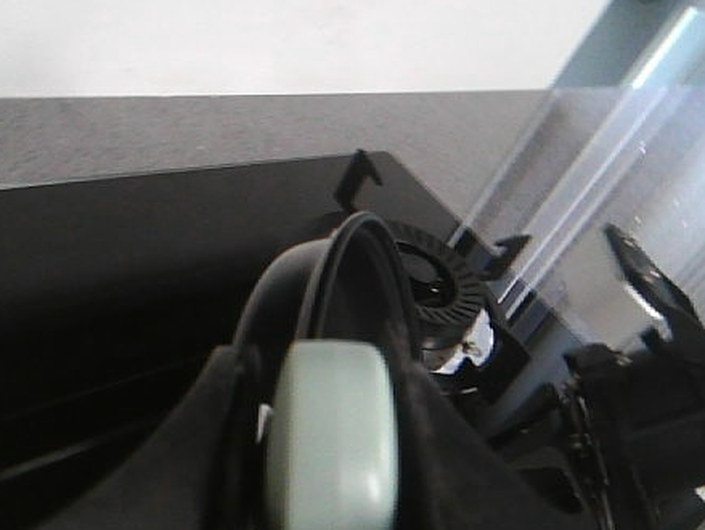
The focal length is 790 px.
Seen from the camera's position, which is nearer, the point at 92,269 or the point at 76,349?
the point at 76,349

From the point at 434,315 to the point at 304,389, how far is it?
0.457 m

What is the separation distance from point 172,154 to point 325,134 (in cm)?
18.8

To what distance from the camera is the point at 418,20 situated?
81.6 centimetres

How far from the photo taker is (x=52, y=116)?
1.957ft

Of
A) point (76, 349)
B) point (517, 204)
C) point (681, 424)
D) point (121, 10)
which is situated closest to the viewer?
point (681, 424)

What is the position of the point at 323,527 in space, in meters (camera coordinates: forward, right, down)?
(0.089, -0.003, 0.029)

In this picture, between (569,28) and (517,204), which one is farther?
(569,28)

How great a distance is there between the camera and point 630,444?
33.7 cm

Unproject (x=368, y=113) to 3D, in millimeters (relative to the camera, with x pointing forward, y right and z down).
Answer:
(846, 17, -164)

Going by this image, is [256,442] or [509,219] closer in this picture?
[256,442]

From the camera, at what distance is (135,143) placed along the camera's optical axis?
2.025 feet

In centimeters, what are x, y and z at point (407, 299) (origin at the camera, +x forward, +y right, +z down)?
(23.2, 1.6, 1.0)

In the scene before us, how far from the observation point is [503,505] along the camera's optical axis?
81 millimetres

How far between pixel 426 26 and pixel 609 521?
62.1cm

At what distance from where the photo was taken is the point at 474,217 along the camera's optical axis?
767mm

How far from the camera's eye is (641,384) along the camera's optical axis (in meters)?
0.345

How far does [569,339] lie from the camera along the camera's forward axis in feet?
2.164

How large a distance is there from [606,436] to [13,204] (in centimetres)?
38.2

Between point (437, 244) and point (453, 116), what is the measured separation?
0.358 metres

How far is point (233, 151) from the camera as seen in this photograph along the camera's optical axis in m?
0.672

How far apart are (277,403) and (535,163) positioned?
87.7cm

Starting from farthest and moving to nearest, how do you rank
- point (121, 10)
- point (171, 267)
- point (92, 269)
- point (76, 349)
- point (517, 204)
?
1. point (517, 204)
2. point (121, 10)
3. point (171, 267)
4. point (92, 269)
5. point (76, 349)
